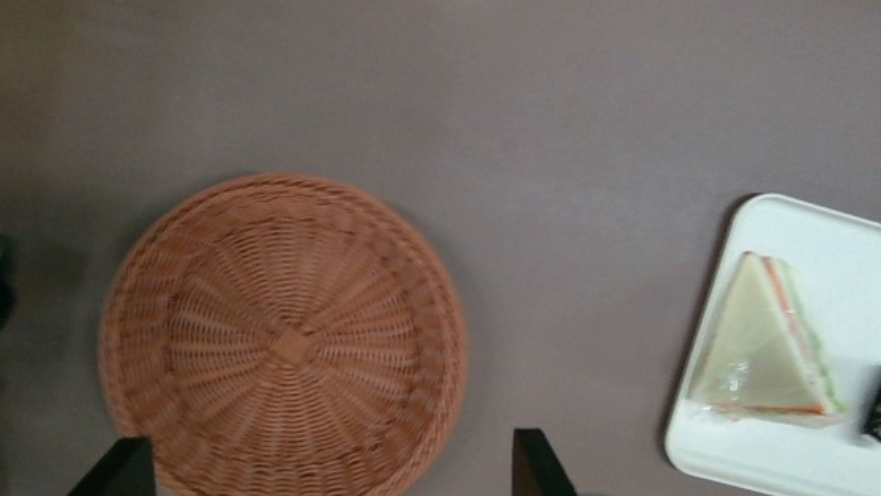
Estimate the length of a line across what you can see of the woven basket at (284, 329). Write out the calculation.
Physical size ≈ 29.3 cm
Edges: (100, 353), (464, 353)
Size in pixels = 464 - 100 = 364 px
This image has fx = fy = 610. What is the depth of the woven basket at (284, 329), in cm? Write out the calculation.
Distance from the camera = focal length × physical size / size in pixels = 610 × 29.3 / 364 = 49.1 cm
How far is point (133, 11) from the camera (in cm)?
52.0
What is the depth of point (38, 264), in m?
0.53
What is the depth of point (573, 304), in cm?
55.3
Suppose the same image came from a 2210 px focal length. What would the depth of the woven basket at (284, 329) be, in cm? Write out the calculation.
Distance from the camera = focal length × physical size / size in pixels = 2210 × 29.3 / 364 = 177.9 cm
